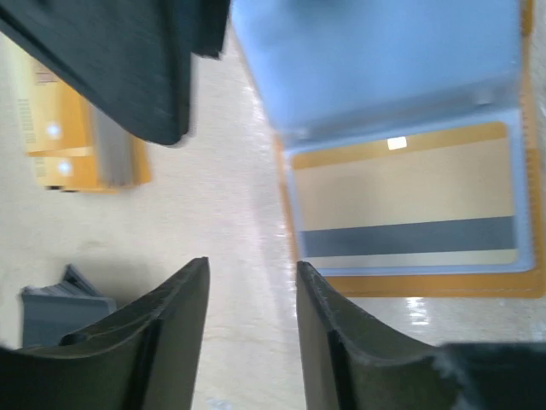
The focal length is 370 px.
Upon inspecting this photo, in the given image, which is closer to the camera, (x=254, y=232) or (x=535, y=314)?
(x=535, y=314)

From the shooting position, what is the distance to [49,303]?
0.742ft

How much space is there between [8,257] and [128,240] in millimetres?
137

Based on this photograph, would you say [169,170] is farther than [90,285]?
No

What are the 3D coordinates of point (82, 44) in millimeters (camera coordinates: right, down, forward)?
(-36, -30, 68)

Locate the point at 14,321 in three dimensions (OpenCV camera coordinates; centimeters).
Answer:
(-22.0, 9.9, 30.6)

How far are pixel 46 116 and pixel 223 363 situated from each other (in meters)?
0.173

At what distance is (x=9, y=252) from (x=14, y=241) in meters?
0.013

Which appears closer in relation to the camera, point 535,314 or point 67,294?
point 535,314

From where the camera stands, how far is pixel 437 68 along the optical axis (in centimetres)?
13.2

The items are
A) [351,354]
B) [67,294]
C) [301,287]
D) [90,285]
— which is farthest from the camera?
[90,285]

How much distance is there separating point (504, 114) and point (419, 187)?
41 millimetres

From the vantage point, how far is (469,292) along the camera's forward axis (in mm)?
155

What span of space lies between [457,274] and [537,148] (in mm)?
58

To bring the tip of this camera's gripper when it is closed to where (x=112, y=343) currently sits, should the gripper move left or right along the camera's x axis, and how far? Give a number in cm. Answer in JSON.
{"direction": "left", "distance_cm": 2.1}

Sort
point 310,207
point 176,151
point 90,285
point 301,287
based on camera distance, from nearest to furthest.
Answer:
point 301,287 < point 310,207 < point 176,151 < point 90,285

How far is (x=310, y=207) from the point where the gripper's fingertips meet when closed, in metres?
0.047

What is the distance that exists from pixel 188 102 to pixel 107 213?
0.596ft

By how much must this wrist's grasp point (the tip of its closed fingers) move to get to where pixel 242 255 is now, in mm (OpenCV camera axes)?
(-8, 2, 51)

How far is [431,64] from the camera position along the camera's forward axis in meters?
0.131

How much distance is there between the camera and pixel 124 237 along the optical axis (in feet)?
0.765

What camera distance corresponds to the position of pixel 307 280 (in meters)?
0.115

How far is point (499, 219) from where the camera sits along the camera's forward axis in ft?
0.478

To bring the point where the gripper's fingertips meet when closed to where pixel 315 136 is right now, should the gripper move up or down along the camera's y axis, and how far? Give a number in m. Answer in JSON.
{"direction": "up", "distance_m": 0.056}

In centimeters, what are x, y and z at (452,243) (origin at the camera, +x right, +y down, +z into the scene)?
(7.6, 1.6, 15.4)

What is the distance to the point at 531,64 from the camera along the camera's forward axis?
5.24 inches

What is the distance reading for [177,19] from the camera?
0.216 feet
